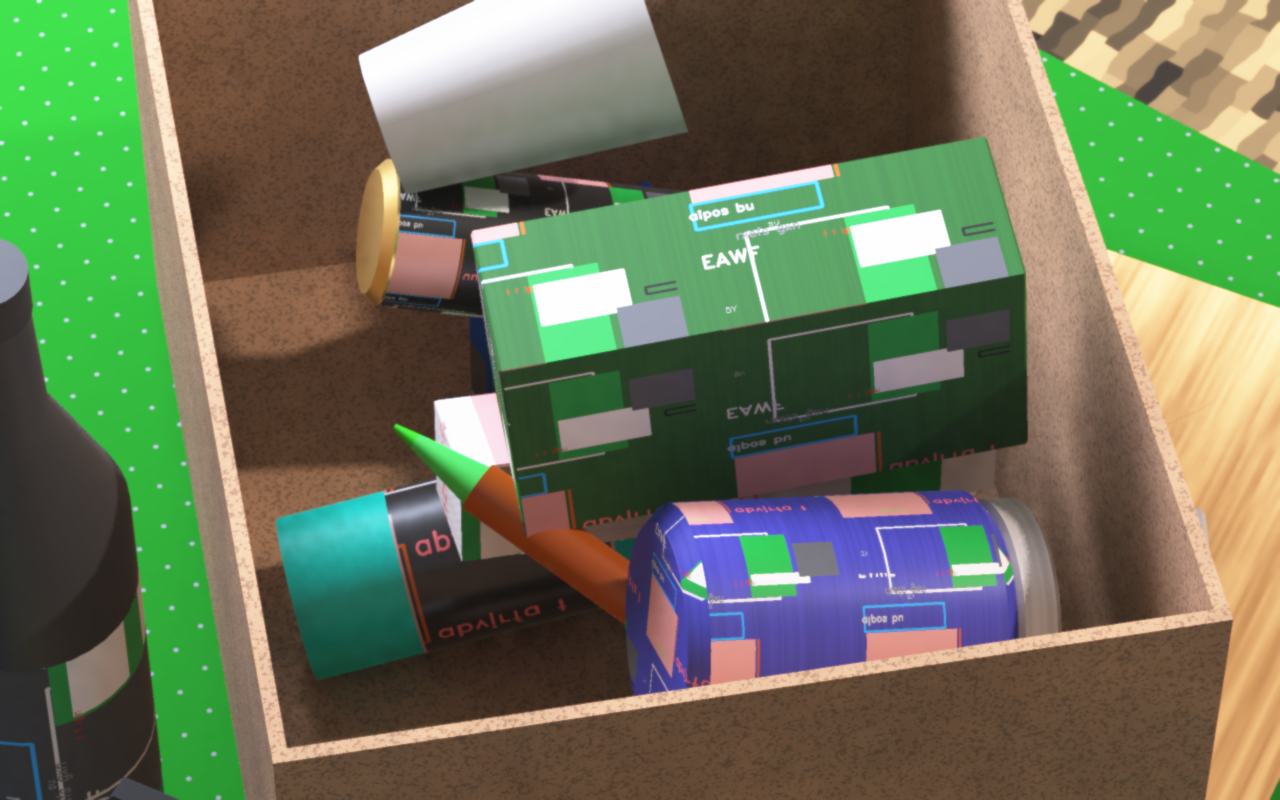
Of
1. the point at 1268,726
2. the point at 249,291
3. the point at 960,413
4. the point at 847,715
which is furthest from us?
the point at 249,291

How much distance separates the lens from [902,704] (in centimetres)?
153.1

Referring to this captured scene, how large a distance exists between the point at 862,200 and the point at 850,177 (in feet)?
0.035

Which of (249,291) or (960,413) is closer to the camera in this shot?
(960,413)

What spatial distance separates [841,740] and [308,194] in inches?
17.17

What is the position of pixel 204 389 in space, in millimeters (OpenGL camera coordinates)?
(-142, 3, -1606)

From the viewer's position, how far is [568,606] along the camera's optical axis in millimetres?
1759

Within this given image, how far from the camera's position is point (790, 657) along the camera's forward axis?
1.568 m

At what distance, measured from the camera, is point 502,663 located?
1.791 metres

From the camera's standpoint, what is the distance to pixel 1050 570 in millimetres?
1599

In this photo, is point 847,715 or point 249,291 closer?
point 847,715

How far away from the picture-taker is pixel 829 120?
6.267ft

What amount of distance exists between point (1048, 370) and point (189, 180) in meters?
0.352

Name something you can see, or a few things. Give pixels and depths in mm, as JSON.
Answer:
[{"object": "box", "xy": [756, 335], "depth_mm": 1590}]

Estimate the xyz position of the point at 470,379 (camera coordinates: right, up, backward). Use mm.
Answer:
(-65, 8, -1880)

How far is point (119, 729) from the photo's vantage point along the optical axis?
64.99 inches

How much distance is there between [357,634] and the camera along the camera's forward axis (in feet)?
5.736

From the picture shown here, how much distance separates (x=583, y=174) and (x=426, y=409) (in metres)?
0.114
